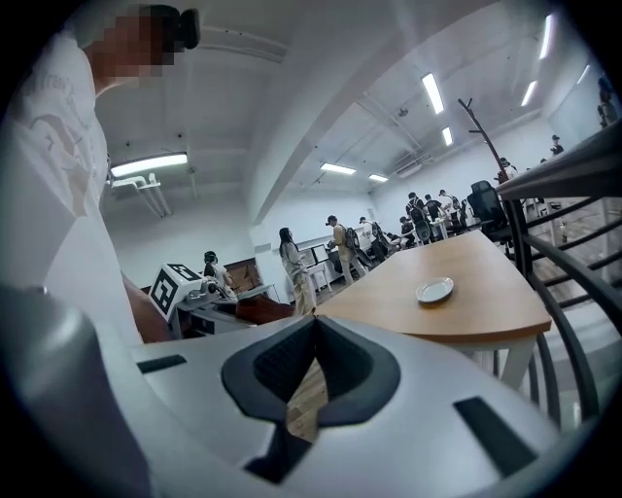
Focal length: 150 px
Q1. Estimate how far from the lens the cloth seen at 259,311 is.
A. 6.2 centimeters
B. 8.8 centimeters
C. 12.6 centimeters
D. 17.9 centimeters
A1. D

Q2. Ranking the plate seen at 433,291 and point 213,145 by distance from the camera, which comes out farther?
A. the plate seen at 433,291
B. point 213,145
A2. B

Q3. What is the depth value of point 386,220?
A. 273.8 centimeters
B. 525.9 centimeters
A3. B

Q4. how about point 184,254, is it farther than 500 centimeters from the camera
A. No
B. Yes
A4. A

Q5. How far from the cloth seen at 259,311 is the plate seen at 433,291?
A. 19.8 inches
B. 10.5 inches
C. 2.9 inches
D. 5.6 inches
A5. A

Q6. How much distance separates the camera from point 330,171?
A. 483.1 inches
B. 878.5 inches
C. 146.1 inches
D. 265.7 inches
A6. C

